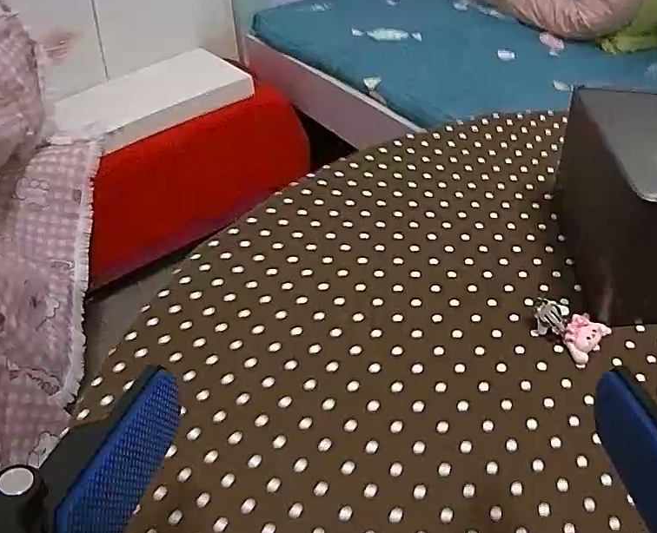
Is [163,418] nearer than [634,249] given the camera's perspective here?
Yes

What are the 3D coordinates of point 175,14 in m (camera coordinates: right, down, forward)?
(-0.415, -0.646, 1.245)

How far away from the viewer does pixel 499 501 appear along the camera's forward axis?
0.524ft

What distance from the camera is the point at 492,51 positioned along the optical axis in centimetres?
109.3

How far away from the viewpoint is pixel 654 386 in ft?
0.593

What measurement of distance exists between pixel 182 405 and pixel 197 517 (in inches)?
1.90

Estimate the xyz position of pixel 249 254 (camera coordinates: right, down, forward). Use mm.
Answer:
(-38, -5, 257)

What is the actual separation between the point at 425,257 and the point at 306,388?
0.087 m

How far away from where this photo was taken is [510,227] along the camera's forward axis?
0.844 feet

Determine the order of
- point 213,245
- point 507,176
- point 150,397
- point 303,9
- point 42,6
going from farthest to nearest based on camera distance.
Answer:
point 303,9
point 42,6
point 507,176
point 213,245
point 150,397

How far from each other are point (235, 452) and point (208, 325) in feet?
0.206

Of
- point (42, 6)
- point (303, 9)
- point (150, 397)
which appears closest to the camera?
point (150, 397)

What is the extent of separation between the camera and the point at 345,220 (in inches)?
10.63

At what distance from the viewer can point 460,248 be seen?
249mm

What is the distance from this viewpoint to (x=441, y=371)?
0.659 feet

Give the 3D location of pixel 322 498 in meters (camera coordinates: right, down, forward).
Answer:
(-0.003, 0.078, 0.168)

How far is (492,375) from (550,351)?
28 mm

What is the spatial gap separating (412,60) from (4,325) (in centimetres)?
92.6

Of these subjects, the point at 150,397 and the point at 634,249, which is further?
the point at 634,249

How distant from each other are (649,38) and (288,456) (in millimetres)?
1385

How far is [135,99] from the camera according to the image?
3.686ft

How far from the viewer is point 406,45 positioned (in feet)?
3.711
